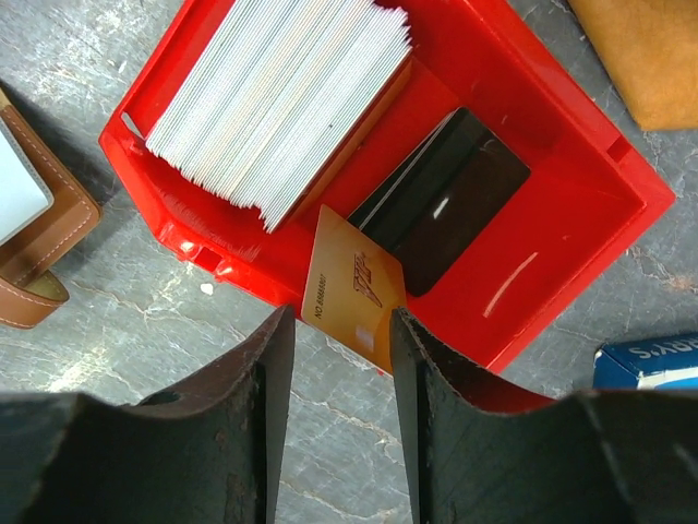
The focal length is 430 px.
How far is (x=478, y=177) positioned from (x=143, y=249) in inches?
6.79

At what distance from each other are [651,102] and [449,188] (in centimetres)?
10.5

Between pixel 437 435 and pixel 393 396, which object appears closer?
pixel 437 435

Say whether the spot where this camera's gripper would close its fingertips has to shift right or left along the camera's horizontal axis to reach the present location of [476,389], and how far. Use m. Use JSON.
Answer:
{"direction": "right", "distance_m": 0.025}

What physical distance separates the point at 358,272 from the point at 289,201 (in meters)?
0.04

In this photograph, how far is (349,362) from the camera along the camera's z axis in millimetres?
260

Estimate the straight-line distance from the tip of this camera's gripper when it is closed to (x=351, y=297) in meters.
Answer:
0.02

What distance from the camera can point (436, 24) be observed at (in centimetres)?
14.5

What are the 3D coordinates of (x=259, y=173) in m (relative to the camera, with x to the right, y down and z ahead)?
(-0.032, -0.033, 0.154)

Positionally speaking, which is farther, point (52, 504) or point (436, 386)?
point (436, 386)

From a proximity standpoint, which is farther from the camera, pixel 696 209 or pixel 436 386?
pixel 696 209

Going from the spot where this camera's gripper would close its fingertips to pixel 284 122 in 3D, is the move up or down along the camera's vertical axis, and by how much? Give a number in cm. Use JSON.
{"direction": "up", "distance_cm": 6.7}

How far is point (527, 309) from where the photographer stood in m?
0.17

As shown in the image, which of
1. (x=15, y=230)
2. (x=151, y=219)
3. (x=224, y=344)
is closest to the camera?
(x=151, y=219)

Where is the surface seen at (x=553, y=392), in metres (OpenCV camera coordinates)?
(0.143, 0.089, 0.294)

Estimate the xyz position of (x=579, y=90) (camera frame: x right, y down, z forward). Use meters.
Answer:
(0.075, -0.056, 0.136)

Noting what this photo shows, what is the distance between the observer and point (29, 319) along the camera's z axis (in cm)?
18.0

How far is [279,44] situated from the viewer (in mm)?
139

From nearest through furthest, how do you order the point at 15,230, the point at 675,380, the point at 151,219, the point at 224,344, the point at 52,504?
1. the point at 52,504
2. the point at 151,219
3. the point at 15,230
4. the point at 224,344
5. the point at 675,380

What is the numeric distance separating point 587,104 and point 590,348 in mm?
201

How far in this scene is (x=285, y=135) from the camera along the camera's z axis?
0.15 m

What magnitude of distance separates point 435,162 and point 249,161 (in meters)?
0.10

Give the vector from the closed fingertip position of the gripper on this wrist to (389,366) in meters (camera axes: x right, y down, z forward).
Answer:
(0.018, 0.019, 0.005)

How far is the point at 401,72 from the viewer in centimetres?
16.5

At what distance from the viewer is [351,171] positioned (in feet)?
0.69

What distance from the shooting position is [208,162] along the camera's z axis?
15.0cm

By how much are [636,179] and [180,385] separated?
159 millimetres
